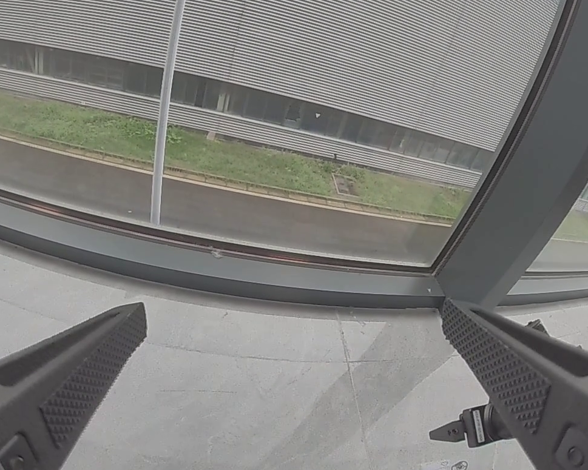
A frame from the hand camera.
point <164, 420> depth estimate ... 41 cm
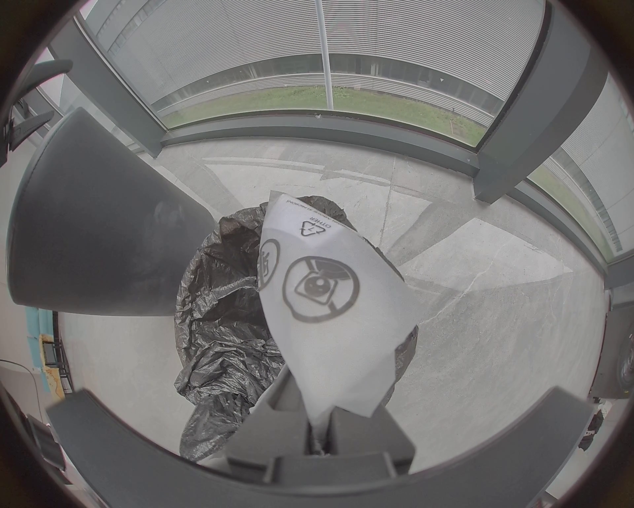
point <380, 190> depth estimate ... 41 cm
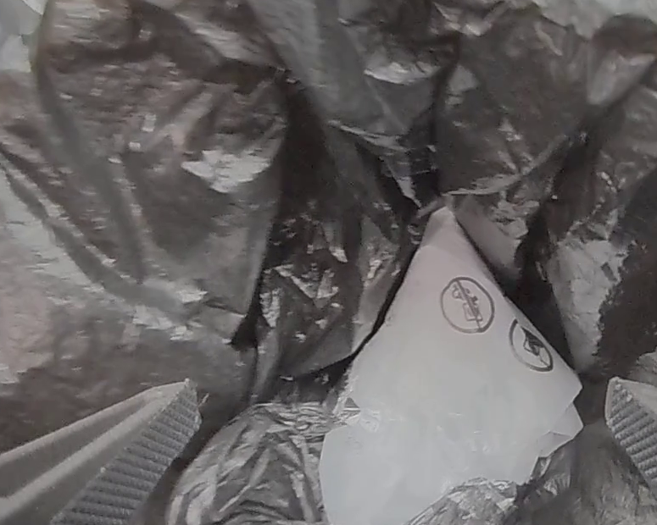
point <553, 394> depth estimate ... 15 cm
